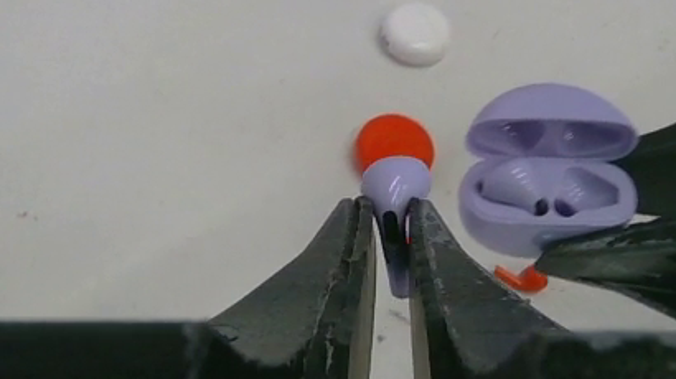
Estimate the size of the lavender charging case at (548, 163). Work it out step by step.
Real size: about 4.4 cm
Opposite edges: (547, 245), (550, 85)
Apparent size = sqrt((550 - 547)^2 + (245 - 85)^2) = 160 px
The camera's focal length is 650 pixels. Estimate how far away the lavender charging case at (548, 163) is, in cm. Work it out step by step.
Depth = focal length * real size / apparent size = 650 * 4.4 / 160 = 17.9 cm
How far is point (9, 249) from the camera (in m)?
0.344
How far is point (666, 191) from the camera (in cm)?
19.6
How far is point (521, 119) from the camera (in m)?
0.173
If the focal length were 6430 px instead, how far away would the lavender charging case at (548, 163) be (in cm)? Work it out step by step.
Depth = focal length * real size / apparent size = 6430 * 4.4 / 160 = 176.8 cm
